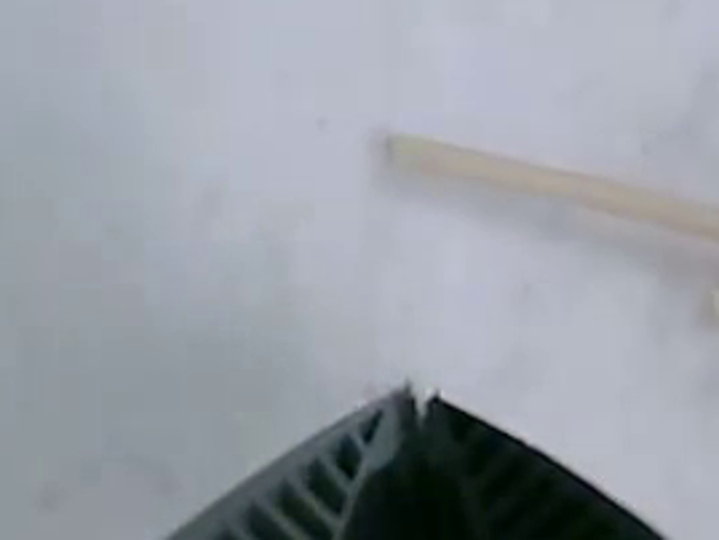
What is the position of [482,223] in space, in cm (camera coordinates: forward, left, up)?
(19.5, -2.0, 0.8)

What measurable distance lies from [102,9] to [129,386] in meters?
0.065

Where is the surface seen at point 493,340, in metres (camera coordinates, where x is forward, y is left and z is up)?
(0.192, -0.021, -0.011)

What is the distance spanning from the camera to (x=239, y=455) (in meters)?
0.196

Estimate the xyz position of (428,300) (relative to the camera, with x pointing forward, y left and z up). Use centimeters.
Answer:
(19.5, -1.1, -0.5)

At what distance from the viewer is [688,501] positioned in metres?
0.181

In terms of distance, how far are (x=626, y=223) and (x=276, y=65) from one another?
0.064 meters

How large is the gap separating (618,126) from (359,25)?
4.8cm

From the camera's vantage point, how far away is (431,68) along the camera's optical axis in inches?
7.93

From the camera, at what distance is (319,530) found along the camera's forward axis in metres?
0.112

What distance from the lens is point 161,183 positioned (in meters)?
0.204

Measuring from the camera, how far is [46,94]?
0.210 meters

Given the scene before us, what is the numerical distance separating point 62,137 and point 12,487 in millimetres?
57

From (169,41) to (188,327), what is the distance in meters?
0.049

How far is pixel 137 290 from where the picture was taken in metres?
0.205

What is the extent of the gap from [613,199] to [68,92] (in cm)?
9.4

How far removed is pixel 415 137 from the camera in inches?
7.87

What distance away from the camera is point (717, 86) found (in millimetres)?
191
